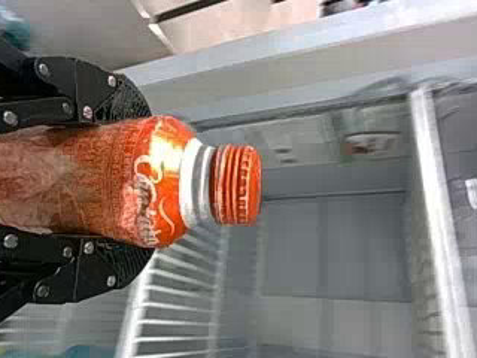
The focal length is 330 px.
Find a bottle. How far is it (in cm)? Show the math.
Location: (124, 181)
Edge pixels: (123, 121), (123, 240)
Size in the image = 240 - 121 = 119 px
Physical size ≈ 5.2 cm
Distance = focal length · physical size / size in the image = 330 · 5.2 / 119 = 14.4 cm
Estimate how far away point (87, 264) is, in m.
0.13
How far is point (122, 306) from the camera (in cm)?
69.4
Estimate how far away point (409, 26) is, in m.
0.28
